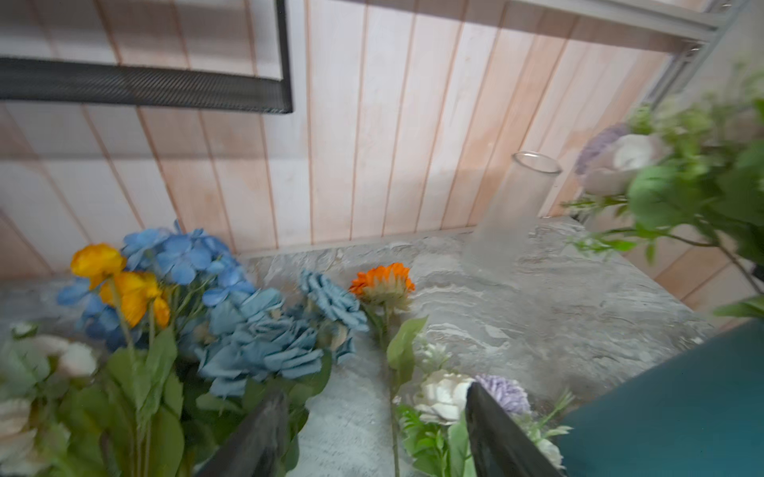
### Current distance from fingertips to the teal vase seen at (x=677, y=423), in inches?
10.3

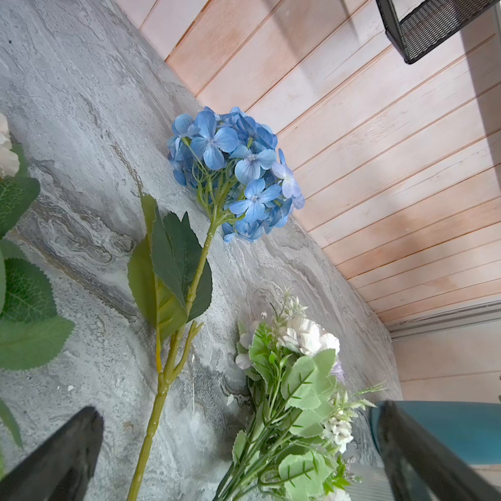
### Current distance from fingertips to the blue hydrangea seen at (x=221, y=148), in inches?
9.1

